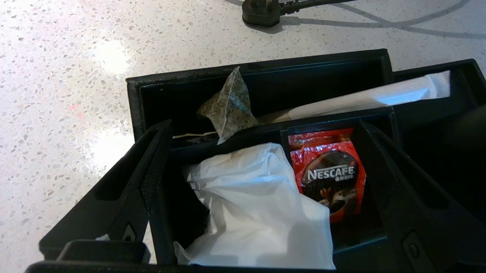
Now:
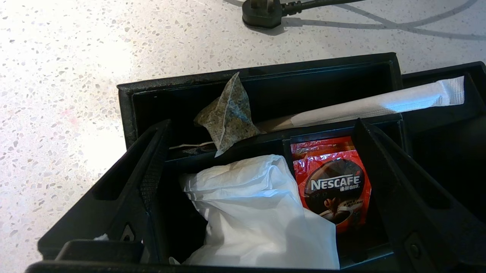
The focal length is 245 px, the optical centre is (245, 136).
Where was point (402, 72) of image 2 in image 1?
[396, 68]
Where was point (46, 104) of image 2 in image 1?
[54, 99]
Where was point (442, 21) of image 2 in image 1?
[435, 19]
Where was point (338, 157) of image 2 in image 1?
[333, 148]
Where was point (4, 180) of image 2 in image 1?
[15, 171]
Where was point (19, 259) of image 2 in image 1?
[30, 246]
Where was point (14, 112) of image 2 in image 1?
[23, 107]
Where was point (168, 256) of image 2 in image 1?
[173, 240]
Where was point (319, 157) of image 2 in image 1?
[315, 148]
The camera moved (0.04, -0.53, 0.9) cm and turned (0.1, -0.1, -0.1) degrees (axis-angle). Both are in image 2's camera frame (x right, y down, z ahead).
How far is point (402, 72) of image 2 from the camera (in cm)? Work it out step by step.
Same point in image 1: (396, 68)
Lens distortion: small
With the camera's turn undone = (396, 68) rotated by (-0.1, 0.1, 0.1) degrees = (397, 69)
Disparity in x = 397 − 402 = -5 px, too small to triangulate
Depth by eye ≈ 28.0 cm
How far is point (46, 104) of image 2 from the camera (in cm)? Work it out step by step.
Same point in image 1: (54, 99)
Lens distortion: small
With the camera's turn undone = (54, 99) rotated by (-0.1, 0.1, 0.1) degrees = (55, 99)
Disparity in x = 55 − 46 = 9 px, too small to triangulate
Depth by eye ≈ 20.4 cm
